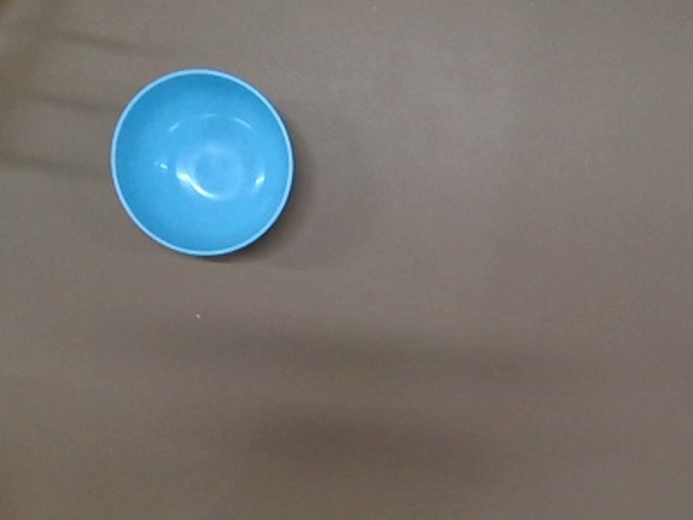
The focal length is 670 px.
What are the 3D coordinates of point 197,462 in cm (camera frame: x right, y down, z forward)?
(-12.9, 17.7, 58.1)

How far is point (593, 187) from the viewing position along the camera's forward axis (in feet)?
1.773

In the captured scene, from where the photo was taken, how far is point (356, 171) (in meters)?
0.552

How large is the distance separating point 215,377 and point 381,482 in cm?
17.0

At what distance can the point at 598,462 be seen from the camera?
1.830ft

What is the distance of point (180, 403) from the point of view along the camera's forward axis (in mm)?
577

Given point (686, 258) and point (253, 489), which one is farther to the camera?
point (253, 489)

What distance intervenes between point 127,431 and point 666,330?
47.0cm

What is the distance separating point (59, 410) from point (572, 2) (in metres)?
0.544

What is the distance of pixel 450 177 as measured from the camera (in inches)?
21.56

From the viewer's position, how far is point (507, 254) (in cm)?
54.9

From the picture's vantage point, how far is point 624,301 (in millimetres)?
546

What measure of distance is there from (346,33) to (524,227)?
0.210 meters

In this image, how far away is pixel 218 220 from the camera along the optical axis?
0.544 metres

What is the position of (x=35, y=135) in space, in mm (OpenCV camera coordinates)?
(-251, -100, 567)

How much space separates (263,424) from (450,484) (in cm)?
17.1

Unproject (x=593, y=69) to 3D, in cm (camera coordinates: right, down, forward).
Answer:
(19.8, -15.1, 53.4)

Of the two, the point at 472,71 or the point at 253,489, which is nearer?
the point at 472,71

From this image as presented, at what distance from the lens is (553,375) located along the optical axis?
555 millimetres

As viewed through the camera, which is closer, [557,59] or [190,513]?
[557,59]

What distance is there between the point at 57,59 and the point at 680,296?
0.543 meters
